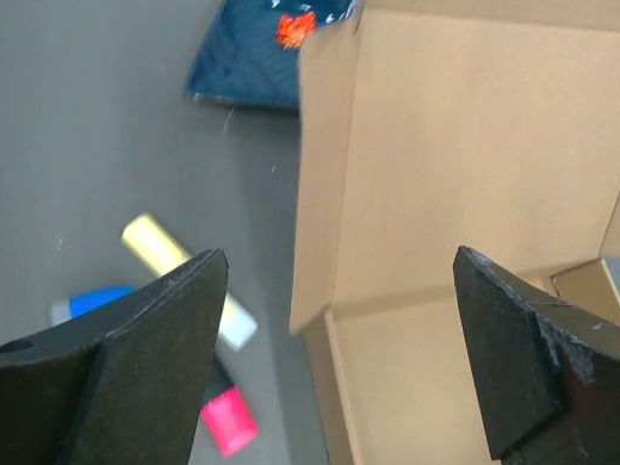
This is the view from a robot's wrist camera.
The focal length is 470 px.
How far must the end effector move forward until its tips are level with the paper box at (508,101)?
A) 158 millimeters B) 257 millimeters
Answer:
A)
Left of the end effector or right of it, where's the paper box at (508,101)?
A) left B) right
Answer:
B)
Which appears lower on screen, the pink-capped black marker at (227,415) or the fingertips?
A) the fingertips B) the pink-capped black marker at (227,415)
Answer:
B)
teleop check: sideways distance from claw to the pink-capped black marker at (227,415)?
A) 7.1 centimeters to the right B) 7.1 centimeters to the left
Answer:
B)
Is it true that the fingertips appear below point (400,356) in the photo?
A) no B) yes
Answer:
A)
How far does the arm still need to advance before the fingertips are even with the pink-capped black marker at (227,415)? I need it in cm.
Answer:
0.5 centimeters.
